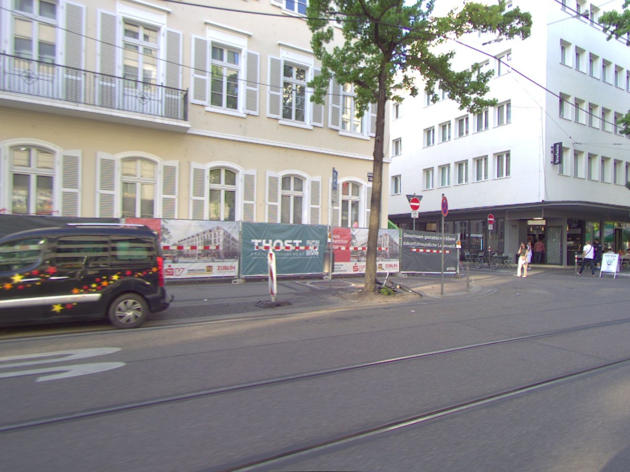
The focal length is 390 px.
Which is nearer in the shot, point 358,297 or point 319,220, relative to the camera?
point 358,297

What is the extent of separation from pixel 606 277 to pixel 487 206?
8.29 metres

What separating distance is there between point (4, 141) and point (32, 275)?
647 cm

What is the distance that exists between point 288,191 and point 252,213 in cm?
169

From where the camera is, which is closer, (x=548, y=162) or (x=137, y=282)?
(x=137, y=282)

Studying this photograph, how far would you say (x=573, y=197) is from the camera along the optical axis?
23965 mm

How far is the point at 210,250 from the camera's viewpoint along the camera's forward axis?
497 inches

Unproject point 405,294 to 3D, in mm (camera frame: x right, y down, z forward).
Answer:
(2553, 1591, 10859)

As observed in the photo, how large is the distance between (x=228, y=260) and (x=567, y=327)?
9614mm

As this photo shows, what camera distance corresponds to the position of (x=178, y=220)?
12084mm

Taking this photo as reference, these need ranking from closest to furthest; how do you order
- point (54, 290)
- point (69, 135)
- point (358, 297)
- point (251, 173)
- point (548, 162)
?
point (54, 290) < point (358, 297) < point (69, 135) < point (251, 173) < point (548, 162)

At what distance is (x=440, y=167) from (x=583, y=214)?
32.9 ft

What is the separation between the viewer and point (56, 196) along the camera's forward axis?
1119 centimetres

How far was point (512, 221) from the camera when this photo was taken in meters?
24.8

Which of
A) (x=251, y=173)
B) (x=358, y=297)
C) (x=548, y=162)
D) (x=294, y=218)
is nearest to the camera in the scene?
(x=358, y=297)

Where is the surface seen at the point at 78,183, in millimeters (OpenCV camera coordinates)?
(-6865, -1465, 11467)

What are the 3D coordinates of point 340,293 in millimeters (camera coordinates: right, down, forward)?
(734, 1553, 10848)

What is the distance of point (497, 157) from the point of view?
25540mm

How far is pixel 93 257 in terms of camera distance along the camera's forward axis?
269 inches

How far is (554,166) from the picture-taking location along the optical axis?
23.0 m

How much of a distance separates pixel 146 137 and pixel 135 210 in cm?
225

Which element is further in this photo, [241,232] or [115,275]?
[241,232]

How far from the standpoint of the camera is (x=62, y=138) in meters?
11.3
